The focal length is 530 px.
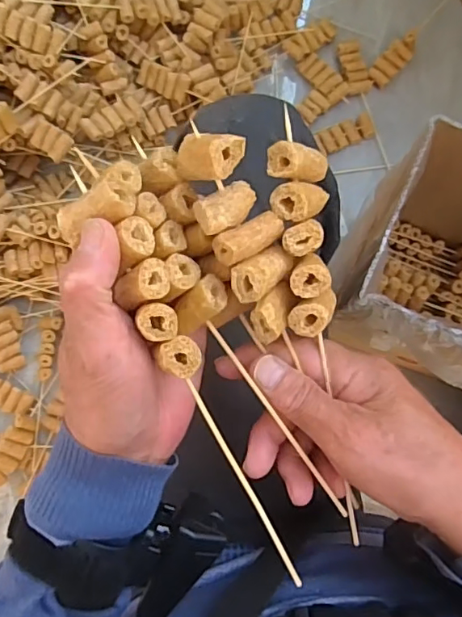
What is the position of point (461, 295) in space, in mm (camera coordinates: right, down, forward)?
(322, -18, 734)

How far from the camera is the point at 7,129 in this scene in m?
0.704

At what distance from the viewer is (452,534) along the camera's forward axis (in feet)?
0.835

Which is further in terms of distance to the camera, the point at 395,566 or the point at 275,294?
the point at 395,566

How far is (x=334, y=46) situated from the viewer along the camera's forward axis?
33.15 inches

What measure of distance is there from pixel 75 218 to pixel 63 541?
15.5cm

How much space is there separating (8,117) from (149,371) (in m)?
0.583

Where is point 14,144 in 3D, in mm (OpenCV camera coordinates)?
(-301, -230, 736)

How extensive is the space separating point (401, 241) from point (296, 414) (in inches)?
21.74

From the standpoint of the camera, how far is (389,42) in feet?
2.766

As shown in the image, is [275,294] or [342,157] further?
[342,157]

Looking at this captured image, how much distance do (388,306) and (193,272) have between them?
0.878ft

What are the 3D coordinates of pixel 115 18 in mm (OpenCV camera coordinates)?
(-171, -432, 774)

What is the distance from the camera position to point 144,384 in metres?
0.252

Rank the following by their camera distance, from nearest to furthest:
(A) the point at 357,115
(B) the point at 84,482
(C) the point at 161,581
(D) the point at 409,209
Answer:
(B) the point at 84,482, (C) the point at 161,581, (D) the point at 409,209, (A) the point at 357,115

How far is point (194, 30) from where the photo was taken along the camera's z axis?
0.789 m

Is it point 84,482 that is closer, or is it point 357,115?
point 84,482

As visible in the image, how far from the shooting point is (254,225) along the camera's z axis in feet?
0.834

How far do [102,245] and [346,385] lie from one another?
140 mm

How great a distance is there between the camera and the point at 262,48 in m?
0.835

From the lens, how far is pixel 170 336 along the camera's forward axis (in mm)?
246

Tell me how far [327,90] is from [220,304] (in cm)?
67.5

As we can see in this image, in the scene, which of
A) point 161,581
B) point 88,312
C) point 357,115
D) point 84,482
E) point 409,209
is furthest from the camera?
point 357,115
